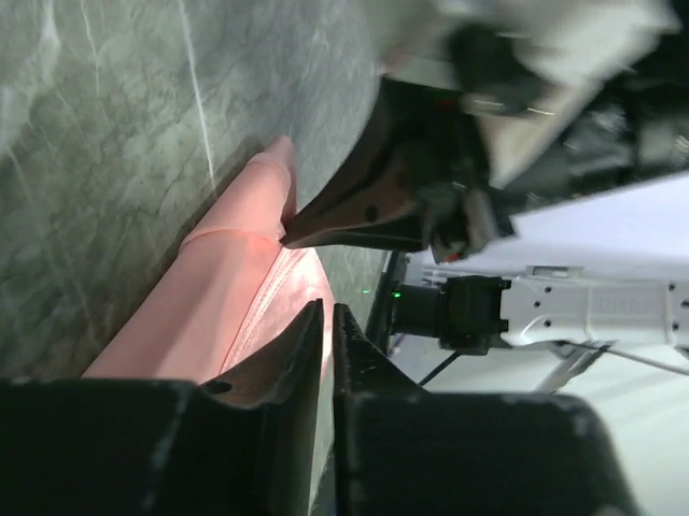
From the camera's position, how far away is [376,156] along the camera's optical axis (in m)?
0.169

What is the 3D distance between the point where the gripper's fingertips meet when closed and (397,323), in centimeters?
37.6

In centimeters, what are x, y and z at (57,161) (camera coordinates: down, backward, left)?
(-2.8, -11.7, 8.0)

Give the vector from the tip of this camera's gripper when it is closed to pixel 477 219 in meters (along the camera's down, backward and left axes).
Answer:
(-0.032, 0.006, -0.052)

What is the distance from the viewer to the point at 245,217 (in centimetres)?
19.0

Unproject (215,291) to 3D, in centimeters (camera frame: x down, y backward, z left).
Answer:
(1.3, -17.7, 5.3)

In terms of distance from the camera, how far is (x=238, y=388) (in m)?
0.073

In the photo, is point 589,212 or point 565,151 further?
point 589,212

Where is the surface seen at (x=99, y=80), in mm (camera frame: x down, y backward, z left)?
(-55, -127, 74)

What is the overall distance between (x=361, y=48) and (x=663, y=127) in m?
0.273

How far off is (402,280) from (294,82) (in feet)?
1.157

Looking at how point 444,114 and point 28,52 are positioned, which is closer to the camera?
point 28,52

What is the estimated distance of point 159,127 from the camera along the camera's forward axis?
153mm

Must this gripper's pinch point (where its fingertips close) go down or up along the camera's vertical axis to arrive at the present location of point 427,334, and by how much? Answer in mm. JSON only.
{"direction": "down", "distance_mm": 71}

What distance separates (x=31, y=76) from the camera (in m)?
0.109

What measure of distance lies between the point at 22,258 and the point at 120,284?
0.112ft

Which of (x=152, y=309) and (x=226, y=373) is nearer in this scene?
(x=226, y=373)

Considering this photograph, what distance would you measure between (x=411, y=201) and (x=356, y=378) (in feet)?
0.269

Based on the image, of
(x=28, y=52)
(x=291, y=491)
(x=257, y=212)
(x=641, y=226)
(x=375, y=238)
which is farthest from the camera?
(x=641, y=226)

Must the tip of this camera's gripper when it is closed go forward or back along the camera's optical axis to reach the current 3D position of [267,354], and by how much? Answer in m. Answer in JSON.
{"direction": "back", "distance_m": 0.055}

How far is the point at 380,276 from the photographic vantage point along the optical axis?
50.9 cm

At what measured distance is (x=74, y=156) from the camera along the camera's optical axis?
0.122 m

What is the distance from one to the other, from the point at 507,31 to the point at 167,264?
13.7 cm

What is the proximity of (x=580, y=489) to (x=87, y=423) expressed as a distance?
3.6cm

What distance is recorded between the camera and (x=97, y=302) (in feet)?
0.439

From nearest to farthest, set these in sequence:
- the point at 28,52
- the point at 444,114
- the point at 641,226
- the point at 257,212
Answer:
the point at 28,52
the point at 444,114
the point at 257,212
the point at 641,226

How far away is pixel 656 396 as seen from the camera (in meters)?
1.011
